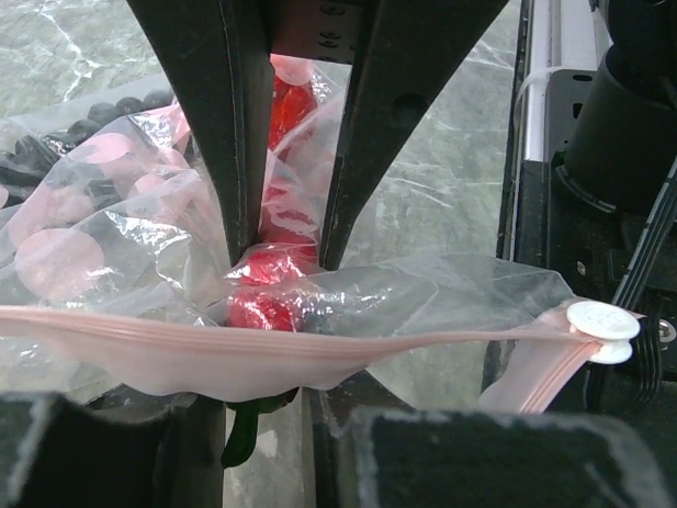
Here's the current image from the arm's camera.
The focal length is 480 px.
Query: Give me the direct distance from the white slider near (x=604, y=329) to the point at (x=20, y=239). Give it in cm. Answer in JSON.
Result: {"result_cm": 18.5}
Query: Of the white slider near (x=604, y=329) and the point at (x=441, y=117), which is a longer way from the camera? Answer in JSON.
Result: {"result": "point at (x=441, y=117)"}
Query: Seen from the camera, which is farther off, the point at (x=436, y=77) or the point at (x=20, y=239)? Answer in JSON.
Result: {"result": "point at (x=20, y=239)"}
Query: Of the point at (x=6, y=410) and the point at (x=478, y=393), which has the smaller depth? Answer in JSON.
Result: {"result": "point at (x=6, y=410)"}
